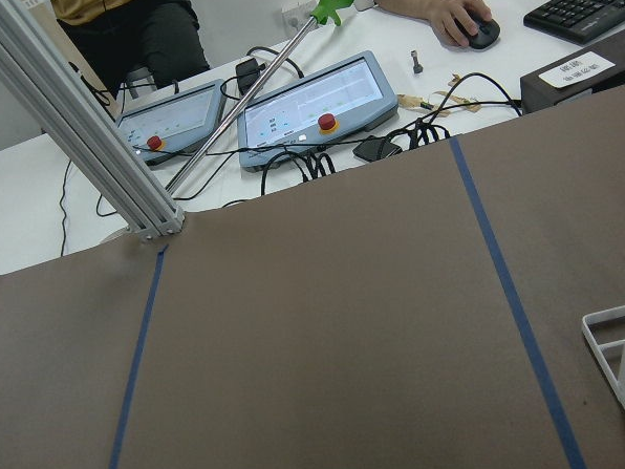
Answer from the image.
Which is nearer to the camera, would you say: the point at (144, 432) or the point at (80, 323)? The point at (144, 432)
Which object, the point at (438, 96) or the point at (558, 155), has more distance to the camera? The point at (438, 96)
What is the depth value of the point at (539, 173)? Don't use digits. Five hundred thirteen millimetres
Who's closer to the camera, the point at (263, 362) or the point at (369, 111)? The point at (263, 362)
What's the length of the vector from the point at (369, 111) to the point at (558, 155)? Don't use digits. Three hundred sixty-four millimetres
